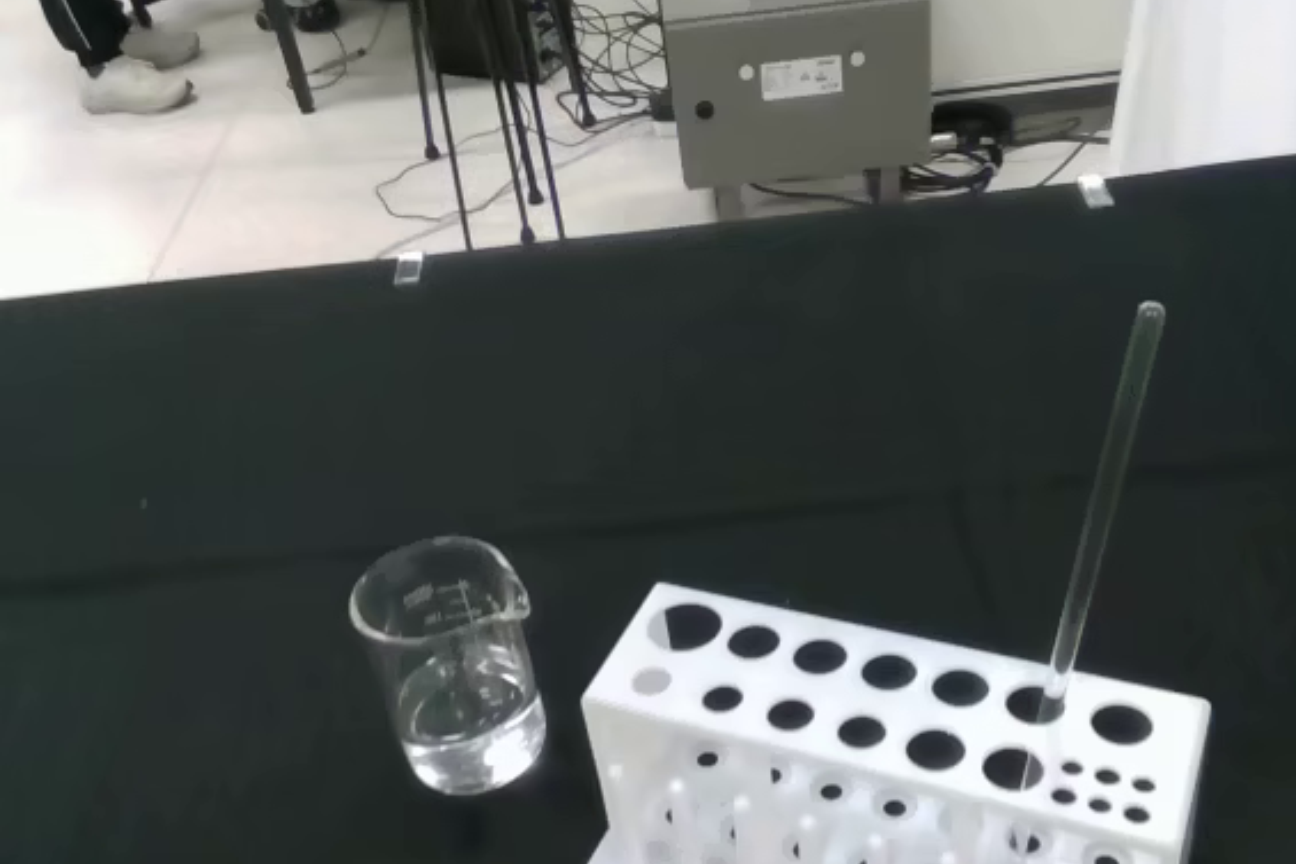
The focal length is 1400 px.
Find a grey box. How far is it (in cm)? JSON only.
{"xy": [794, 74], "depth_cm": 235.6}
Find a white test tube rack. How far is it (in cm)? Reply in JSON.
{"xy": [898, 821], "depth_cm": 51.3}
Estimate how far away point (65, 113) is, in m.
3.266
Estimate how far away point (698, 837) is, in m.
0.550
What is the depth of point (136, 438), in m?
0.877
